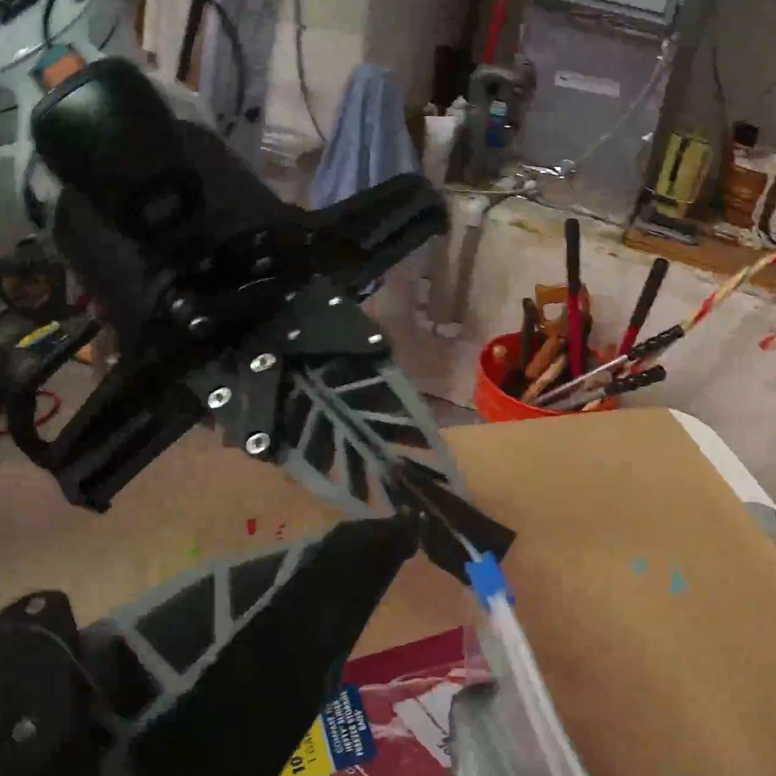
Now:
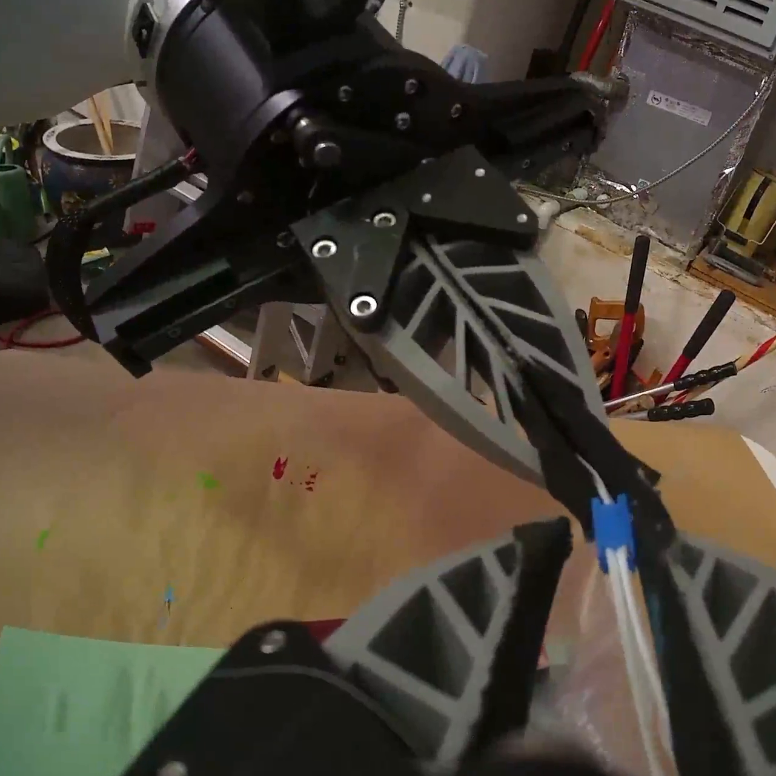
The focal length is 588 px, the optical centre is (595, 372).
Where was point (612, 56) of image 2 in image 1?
[514, 43]
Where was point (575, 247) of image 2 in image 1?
[511, 239]
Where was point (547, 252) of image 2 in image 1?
[483, 252]
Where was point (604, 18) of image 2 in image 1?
[500, 7]
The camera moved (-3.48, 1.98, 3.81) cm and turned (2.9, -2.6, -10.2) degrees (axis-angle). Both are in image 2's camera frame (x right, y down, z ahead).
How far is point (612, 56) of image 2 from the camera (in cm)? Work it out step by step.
Match in image 1: (514, 43)
Lens distortion: too large to triangulate
Depth ~ 134.5 cm
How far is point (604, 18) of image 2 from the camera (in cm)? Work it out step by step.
Match in image 1: (500, 7)
Lens distortion: too large to triangulate
Depth ~ 143.2 cm
